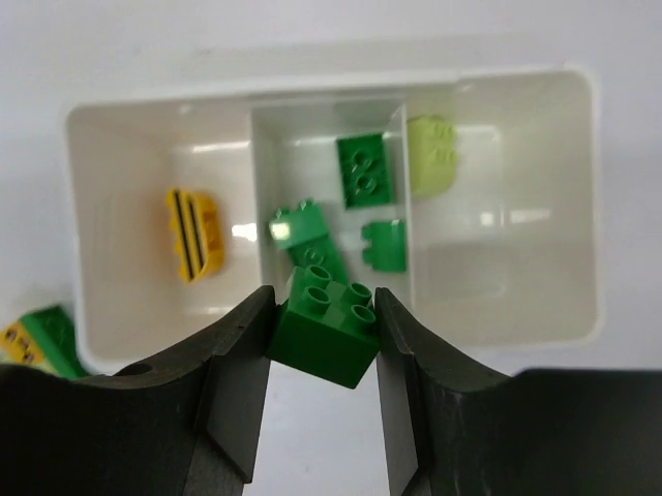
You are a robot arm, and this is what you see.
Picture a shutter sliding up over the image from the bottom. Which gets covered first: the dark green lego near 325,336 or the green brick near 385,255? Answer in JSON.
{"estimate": "the dark green lego"}
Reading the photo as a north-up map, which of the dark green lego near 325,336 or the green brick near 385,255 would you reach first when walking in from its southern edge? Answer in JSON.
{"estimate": "the dark green lego"}
